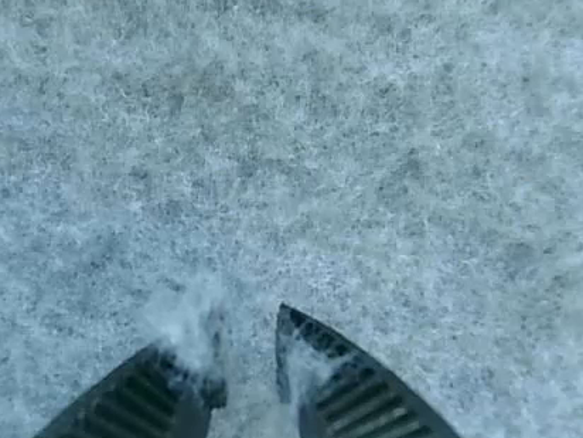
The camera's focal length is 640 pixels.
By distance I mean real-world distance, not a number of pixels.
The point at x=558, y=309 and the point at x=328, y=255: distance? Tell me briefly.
About 4.8 cm, straight-line.
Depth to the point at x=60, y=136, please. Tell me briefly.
It's 13.4 cm away.
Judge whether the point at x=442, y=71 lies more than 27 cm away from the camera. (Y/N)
N
